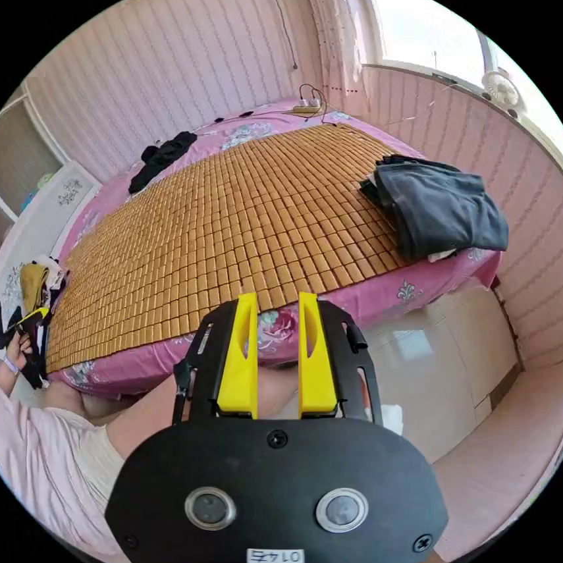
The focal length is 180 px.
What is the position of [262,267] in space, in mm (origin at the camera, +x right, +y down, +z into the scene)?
(-37, -28, 360)

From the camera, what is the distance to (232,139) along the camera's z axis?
80.2 cm

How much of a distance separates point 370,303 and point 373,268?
0.207 ft

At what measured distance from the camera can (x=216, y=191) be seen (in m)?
0.537

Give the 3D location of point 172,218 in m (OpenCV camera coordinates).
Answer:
(-0.349, -0.205, 0.517)

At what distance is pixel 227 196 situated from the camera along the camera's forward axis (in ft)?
1.665

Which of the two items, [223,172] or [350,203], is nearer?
[350,203]

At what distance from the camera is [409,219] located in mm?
267

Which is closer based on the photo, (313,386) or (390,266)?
(313,386)

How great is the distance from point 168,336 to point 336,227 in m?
0.412

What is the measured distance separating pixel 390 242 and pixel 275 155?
1.691 feet

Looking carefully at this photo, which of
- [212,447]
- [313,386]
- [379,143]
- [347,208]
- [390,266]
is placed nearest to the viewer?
[212,447]

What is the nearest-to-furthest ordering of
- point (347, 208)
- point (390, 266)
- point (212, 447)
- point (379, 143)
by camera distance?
point (212, 447) < point (390, 266) < point (347, 208) < point (379, 143)

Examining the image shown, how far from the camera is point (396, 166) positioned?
0.326 m

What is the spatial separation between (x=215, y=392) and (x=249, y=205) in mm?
468

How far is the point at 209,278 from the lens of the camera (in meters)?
0.367

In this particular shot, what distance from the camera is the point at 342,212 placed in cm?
39.3

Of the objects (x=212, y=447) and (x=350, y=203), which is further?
(x=350, y=203)

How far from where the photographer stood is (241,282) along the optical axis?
1.156ft

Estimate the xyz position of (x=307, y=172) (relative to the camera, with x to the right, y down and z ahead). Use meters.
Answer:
(0.079, -0.323, 0.498)

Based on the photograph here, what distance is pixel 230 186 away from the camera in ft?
1.757

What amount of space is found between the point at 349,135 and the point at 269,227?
0.639 m

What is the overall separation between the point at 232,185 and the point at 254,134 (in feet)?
1.706
